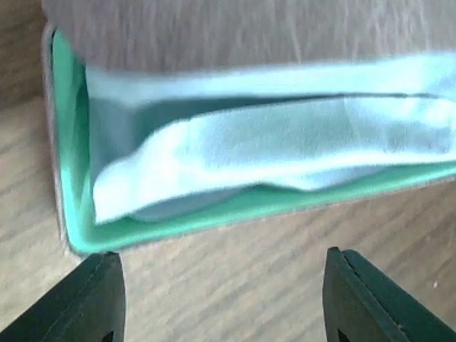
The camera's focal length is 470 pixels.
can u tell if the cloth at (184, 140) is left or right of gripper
left
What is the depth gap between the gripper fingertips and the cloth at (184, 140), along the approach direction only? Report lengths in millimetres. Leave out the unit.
39
